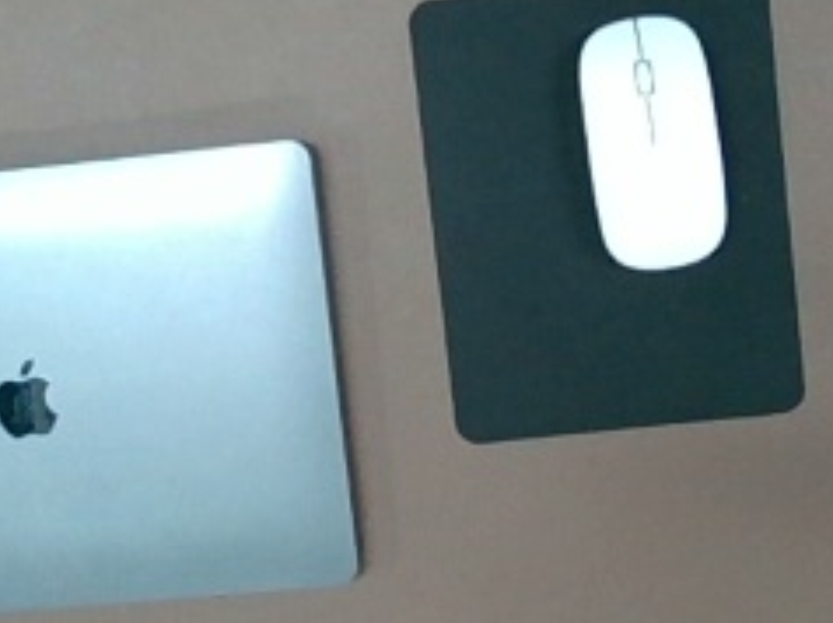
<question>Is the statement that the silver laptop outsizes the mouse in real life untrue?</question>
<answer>no</answer>
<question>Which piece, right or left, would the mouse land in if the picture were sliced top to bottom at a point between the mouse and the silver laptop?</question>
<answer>right</answer>
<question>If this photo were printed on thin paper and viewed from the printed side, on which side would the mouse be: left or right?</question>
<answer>right</answer>
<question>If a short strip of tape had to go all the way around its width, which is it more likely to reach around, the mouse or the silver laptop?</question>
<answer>the mouse</answer>
